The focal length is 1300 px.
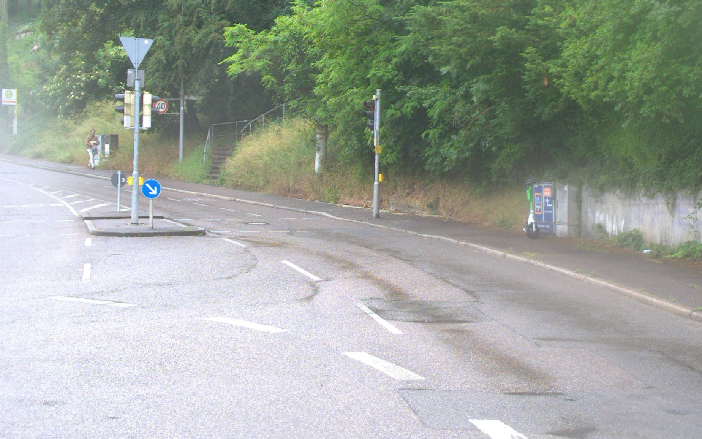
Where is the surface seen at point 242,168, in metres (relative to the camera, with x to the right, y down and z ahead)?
(-3.79, -1.76, 45.66)

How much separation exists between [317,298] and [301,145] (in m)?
28.8

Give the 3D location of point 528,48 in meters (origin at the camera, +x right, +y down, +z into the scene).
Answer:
(3.43, -3.27, 25.12)

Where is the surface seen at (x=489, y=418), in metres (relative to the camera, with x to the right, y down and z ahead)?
(0.93, 1.33, 8.76)

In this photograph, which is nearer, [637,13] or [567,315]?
[567,315]

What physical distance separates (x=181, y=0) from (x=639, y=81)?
33121 mm

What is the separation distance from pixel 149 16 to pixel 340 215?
20.6 m

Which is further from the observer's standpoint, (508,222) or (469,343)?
(508,222)

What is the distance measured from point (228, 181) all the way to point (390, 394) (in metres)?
38.1

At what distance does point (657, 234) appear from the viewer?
23404mm

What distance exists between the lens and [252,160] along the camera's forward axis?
4570 cm

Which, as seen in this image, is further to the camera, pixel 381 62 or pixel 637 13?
pixel 381 62

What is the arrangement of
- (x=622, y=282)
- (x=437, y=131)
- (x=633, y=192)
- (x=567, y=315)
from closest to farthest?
(x=567, y=315)
(x=622, y=282)
(x=633, y=192)
(x=437, y=131)

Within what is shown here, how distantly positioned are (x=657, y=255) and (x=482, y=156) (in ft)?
37.3

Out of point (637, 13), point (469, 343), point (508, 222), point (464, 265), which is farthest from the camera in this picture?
point (508, 222)

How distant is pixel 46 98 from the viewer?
75.2 m

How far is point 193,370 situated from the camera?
10687 mm

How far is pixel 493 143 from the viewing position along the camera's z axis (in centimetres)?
3211

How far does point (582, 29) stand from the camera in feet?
72.9

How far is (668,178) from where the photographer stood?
74.3 ft

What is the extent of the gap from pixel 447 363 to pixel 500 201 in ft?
69.6

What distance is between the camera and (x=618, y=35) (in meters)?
20.3

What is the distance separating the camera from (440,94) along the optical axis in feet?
103
